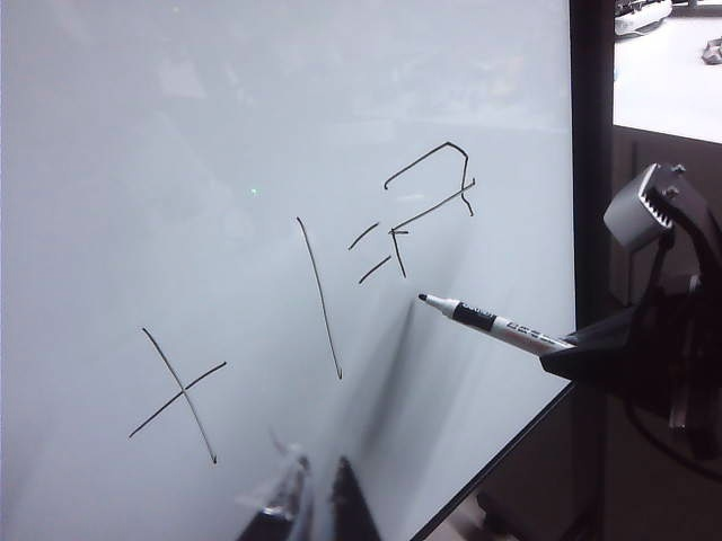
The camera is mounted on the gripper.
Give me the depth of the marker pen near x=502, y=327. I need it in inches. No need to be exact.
13
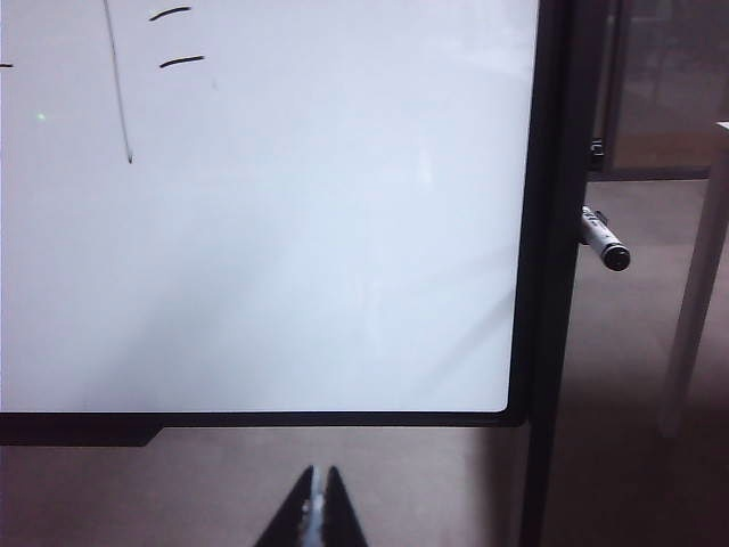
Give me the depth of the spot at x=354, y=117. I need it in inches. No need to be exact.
14
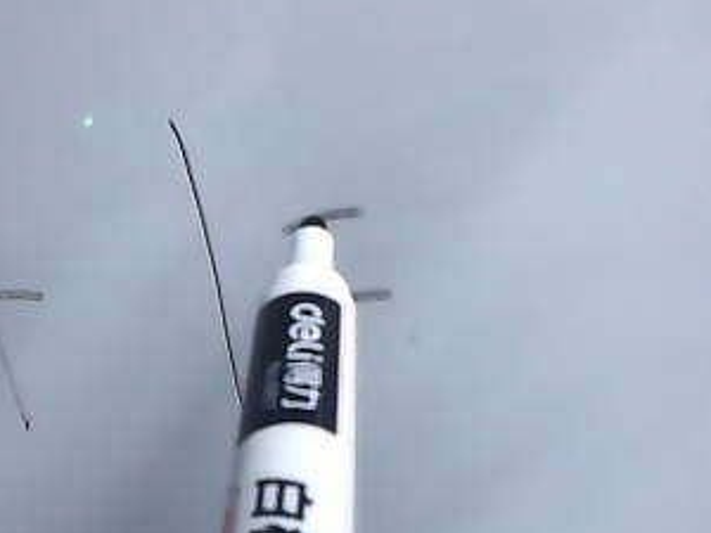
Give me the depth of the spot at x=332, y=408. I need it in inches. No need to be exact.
5
